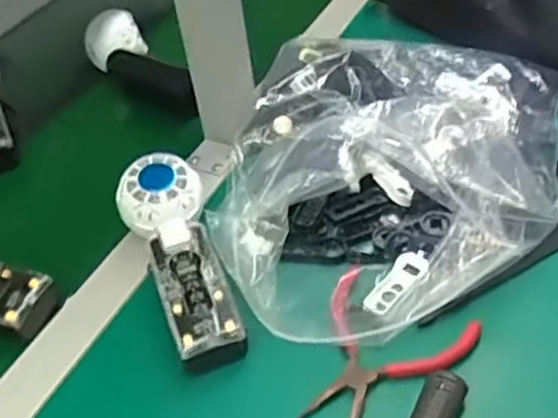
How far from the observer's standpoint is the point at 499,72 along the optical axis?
590mm

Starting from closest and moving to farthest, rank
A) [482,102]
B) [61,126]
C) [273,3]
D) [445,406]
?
[445,406] → [482,102] → [61,126] → [273,3]

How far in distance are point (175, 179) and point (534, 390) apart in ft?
0.93

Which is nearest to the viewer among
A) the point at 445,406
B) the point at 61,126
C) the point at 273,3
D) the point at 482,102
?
the point at 445,406

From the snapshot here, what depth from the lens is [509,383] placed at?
0.43 meters

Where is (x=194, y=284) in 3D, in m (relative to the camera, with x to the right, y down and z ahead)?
(-0.057, 0.051, 0.456)

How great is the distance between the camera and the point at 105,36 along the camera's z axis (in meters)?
0.69

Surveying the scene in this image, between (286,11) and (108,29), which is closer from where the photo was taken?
(108,29)

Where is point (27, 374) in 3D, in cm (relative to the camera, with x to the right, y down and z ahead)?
(-16.2, 10.6, 43.8)

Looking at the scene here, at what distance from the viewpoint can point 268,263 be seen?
49.1cm

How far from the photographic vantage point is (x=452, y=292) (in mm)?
441

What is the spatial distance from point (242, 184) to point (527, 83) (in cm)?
26.5

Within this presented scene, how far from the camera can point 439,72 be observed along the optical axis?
595 millimetres

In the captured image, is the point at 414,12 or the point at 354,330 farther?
the point at 414,12

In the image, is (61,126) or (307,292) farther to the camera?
(61,126)

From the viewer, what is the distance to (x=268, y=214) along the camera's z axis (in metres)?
0.51

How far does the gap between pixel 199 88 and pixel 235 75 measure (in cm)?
3.4

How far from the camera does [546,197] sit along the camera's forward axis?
1.614 feet

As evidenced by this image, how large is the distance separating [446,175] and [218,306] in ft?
0.68

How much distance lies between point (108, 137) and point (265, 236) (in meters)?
0.25

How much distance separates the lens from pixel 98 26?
0.69 m

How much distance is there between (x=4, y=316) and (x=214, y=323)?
147 mm

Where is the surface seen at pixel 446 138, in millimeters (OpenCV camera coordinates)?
(133, -56, 534)
